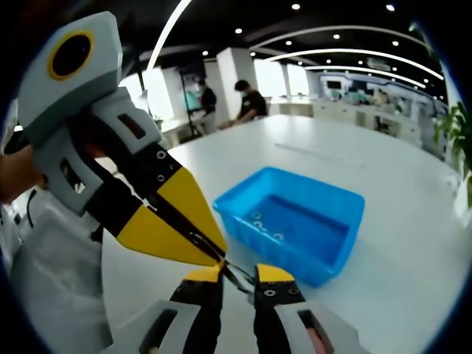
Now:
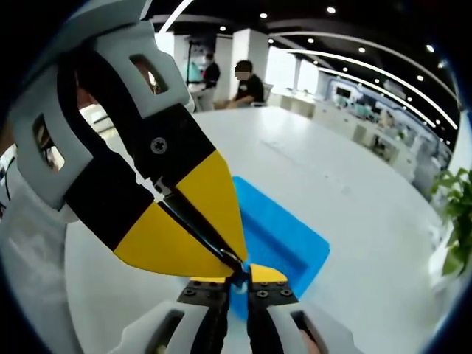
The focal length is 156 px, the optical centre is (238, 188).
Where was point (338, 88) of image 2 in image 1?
[328, 82]
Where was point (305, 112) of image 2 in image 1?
[306, 113]
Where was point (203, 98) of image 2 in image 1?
[206, 124]
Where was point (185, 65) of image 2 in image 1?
[181, 95]
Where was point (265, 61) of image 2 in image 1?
[253, 75]
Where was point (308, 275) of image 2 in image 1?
[352, 224]
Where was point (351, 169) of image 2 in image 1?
[360, 148]
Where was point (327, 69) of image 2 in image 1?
[312, 67]
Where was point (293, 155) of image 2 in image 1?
[306, 148]
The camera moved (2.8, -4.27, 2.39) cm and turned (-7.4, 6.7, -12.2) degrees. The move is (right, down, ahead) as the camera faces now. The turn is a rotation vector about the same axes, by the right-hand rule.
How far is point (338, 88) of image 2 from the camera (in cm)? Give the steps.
In image 1: (328, 82)
Lens distortion: too large to triangulate
Depth ≈ 345.3 cm
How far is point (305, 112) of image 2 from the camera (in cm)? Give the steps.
In image 1: (306, 113)
Lens distortion: too large to triangulate
Depth ≈ 241.5 cm
